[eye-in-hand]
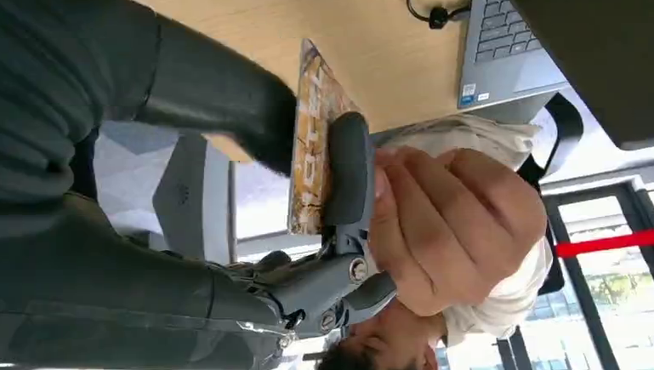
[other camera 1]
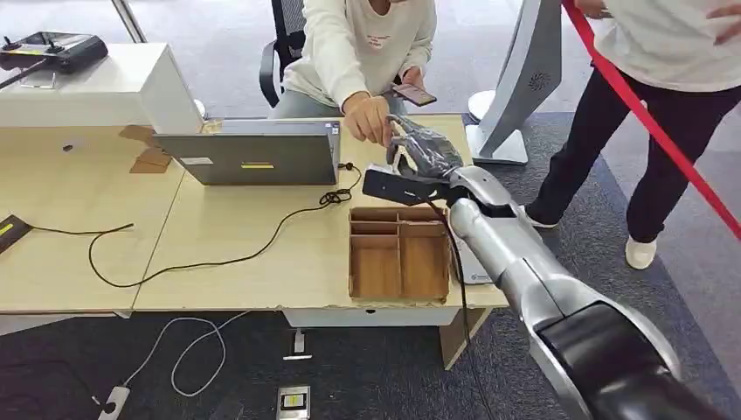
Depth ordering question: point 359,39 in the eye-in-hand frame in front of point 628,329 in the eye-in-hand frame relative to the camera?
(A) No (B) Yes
(B)

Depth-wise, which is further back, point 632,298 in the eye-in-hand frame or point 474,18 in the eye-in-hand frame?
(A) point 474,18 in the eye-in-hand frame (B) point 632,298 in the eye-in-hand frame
(B)

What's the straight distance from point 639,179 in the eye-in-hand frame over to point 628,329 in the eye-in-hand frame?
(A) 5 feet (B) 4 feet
(B)

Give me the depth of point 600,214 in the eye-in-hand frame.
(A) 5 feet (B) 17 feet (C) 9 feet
(C)

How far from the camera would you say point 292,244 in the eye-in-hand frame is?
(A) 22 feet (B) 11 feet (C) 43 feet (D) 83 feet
(B)

